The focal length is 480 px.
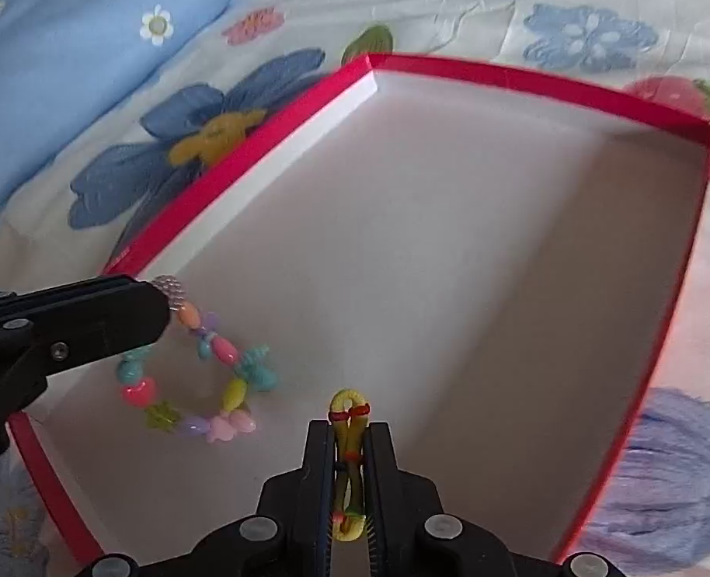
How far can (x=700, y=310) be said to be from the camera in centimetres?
15.1

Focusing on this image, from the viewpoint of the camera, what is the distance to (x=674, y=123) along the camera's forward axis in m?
0.18

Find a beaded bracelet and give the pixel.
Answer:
(208, 368)

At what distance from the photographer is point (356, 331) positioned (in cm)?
18.2

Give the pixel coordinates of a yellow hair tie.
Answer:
[349,408]

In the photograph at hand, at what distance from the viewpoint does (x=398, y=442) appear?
0.15 meters

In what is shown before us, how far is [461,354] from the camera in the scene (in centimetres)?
16.3

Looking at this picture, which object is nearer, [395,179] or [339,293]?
[339,293]

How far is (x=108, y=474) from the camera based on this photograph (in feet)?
0.55

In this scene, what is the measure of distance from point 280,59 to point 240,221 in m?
0.26

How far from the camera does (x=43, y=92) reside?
0.43 metres

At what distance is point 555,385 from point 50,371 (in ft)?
0.50

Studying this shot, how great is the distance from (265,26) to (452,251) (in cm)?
42.9

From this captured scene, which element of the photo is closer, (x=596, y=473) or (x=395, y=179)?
(x=596, y=473)

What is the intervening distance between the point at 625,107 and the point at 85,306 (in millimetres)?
243

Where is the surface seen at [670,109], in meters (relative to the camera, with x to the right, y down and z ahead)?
(0.150, -0.086, 0.180)

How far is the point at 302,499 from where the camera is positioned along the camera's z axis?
0.09m

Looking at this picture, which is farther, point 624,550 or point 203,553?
point 624,550

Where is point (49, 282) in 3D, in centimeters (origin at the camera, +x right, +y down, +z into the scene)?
(-22.3, -0.7, 29.9)
